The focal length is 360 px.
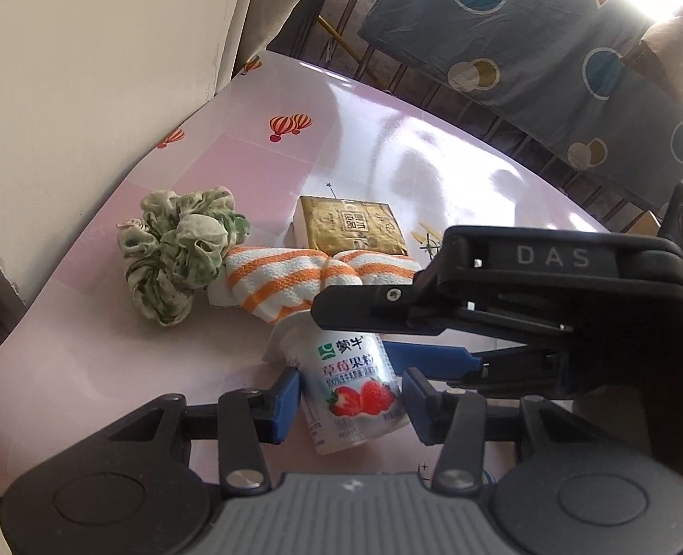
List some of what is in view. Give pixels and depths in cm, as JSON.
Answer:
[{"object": "gold tissue pack", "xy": [353, 226], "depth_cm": 25.5}, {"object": "rolled orange-and-white striped towel", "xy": [300, 276], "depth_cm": 19.6}, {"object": "strawberry yogurt cup", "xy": [353, 396], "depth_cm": 14.0}, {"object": "cream wall panel", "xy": [84, 84], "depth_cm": 15.4}, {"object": "green-and-white scrunchie", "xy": [180, 257], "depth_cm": 18.0}, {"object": "pink tablecloth", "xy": [396, 147], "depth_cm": 38.7}]

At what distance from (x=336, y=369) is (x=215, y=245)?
0.314ft

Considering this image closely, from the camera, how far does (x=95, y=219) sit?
8.55 inches

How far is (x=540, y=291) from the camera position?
0.294 feet

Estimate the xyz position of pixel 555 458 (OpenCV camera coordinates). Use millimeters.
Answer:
(44, 37, 57)

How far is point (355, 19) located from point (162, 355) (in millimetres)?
1445

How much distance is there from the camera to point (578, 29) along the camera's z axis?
0.844 m

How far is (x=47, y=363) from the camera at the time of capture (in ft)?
0.491

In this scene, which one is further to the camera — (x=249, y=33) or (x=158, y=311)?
(x=249, y=33)

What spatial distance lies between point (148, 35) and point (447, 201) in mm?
318

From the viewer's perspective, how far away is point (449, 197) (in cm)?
36.4

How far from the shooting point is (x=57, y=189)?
176 millimetres

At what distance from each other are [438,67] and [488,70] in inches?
7.56

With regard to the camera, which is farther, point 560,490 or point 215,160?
point 215,160

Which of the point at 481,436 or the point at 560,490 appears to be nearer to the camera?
the point at 560,490

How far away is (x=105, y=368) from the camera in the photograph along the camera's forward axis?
0.541 feet

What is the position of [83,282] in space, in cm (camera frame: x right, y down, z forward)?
(-16.7, 0.2, 18.8)

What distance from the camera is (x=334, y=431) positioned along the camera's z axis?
0.139 meters
